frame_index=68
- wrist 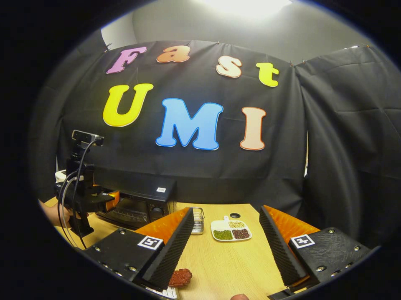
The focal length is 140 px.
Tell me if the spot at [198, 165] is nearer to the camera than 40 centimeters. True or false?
false

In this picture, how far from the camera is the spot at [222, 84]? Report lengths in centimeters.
72.8

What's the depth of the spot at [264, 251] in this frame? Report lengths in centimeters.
27.6

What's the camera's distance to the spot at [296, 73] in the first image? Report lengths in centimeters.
78.3

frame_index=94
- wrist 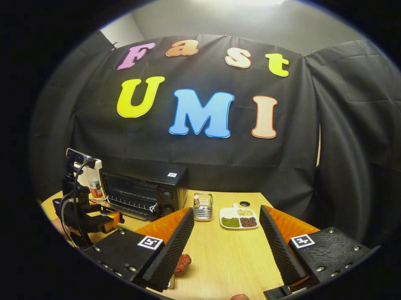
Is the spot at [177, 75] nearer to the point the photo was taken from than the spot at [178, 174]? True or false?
false

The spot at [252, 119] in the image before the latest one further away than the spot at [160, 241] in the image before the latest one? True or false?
true

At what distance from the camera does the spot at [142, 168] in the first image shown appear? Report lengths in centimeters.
69.8

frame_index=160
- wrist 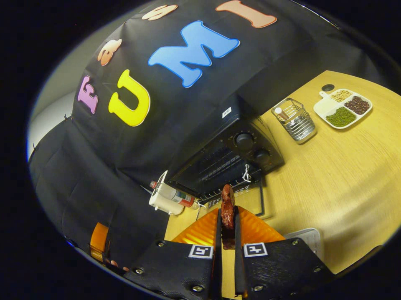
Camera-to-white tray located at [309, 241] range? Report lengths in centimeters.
10.6

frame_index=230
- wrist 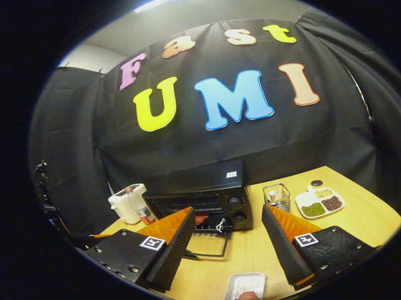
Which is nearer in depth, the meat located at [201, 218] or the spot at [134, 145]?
meat located at [201, 218]

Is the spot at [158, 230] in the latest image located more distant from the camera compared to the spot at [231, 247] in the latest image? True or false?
false

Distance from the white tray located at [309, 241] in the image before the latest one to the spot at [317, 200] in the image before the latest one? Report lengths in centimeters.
9.0

